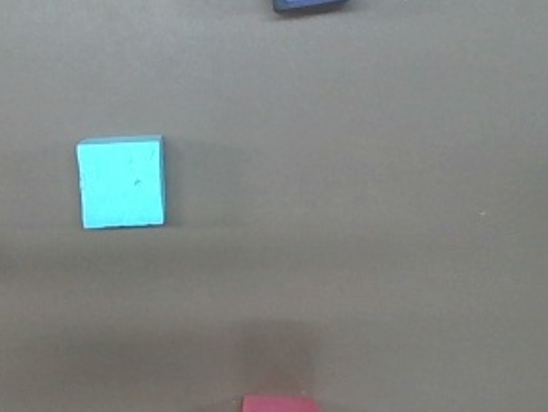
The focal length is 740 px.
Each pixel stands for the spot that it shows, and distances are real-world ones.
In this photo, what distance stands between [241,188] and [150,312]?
4.87 inches

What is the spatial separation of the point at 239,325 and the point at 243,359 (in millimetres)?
30

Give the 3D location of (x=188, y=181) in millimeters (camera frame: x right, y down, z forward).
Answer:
(-68, -19, 574)

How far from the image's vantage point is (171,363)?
59.7 centimetres

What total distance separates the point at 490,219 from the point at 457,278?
0.053m

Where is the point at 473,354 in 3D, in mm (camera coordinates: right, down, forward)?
(161, 122, 632)

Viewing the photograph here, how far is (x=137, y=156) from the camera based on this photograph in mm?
504

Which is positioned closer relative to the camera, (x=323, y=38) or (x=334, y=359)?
(x=323, y=38)

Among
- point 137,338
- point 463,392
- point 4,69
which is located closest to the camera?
point 4,69

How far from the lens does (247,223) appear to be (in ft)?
1.922

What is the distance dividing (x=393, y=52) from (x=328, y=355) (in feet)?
0.808

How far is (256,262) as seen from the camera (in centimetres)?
59.3

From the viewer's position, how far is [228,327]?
23.56 inches

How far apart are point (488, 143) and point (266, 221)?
18.2 cm

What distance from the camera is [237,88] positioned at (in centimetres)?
56.7

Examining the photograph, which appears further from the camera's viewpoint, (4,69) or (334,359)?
(334,359)

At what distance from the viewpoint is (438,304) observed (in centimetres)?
62.0

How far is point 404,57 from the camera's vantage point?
22.91 inches

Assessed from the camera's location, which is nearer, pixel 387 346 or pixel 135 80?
pixel 135 80

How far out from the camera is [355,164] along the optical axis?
59.1 centimetres

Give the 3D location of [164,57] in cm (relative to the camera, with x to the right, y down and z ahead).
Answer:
(-8.4, -11.2, 55.5)

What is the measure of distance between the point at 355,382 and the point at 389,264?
0.103m

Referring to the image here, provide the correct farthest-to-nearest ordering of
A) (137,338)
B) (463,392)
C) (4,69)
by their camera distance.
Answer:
(463,392)
(137,338)
(4,69)
